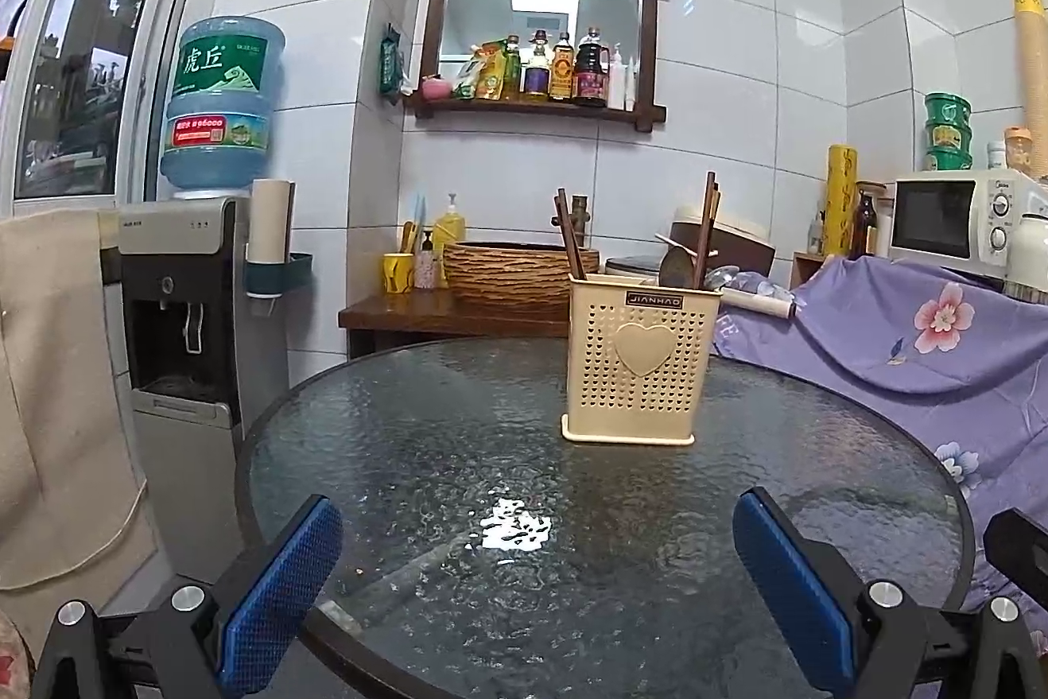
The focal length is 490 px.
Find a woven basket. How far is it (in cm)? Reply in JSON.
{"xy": [489, 273], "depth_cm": 104.8}
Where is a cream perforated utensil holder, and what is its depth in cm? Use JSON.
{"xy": [639, 345], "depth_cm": 44.1}
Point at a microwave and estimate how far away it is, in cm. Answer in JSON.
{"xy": [935, 227], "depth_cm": 87.7}
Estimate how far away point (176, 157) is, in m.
0.745
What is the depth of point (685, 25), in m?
1.258
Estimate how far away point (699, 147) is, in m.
1.370
